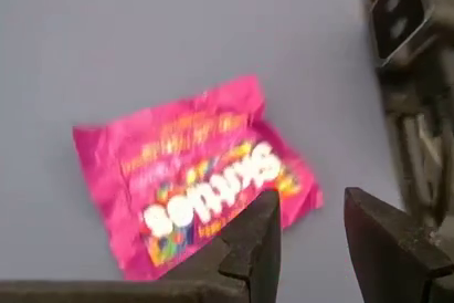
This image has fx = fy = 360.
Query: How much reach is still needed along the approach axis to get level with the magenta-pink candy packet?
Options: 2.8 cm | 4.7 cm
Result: 4.7 cm
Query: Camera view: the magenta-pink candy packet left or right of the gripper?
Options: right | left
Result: left
